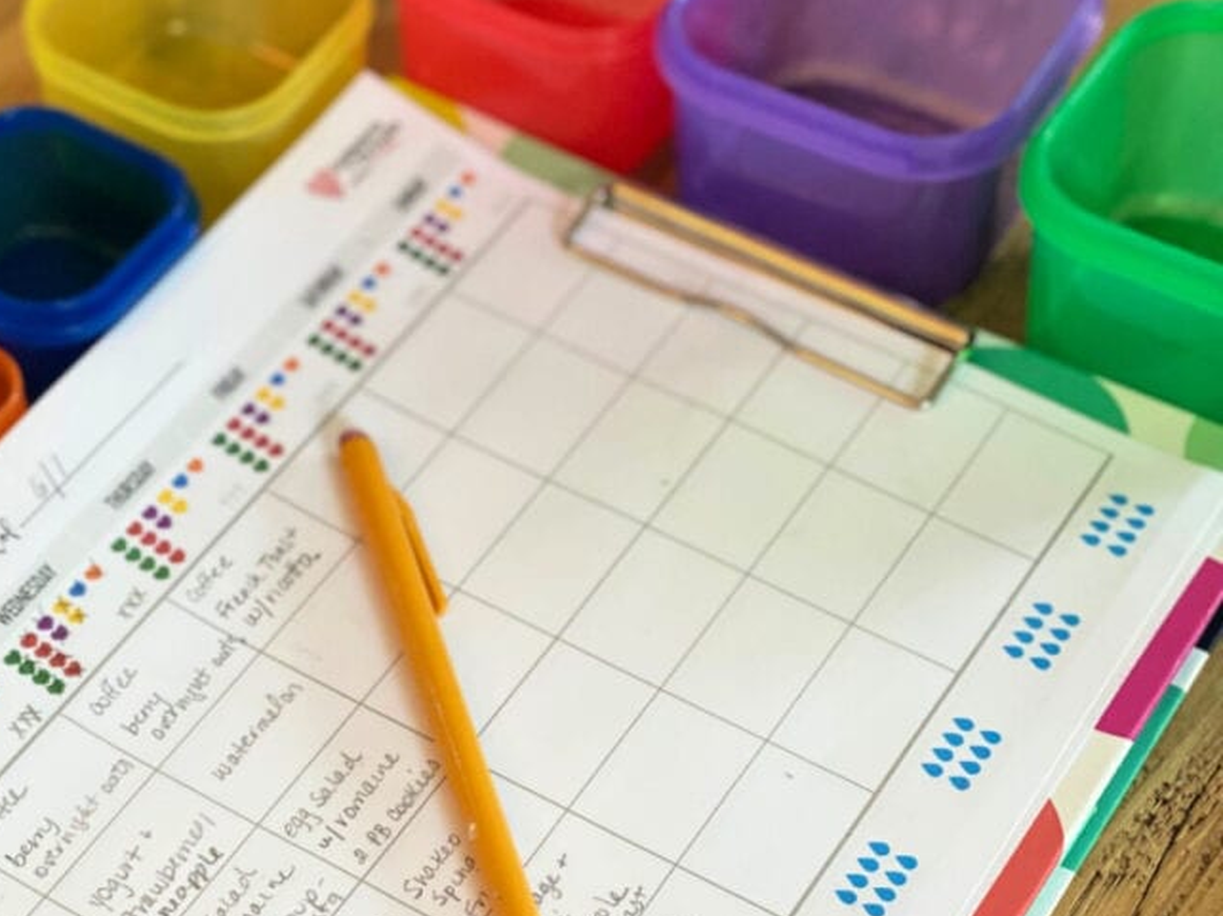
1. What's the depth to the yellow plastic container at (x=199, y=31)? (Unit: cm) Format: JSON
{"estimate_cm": 85.0}
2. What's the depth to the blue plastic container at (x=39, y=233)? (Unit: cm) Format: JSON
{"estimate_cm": 80.5}
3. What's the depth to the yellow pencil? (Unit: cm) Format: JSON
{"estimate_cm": 70.7}
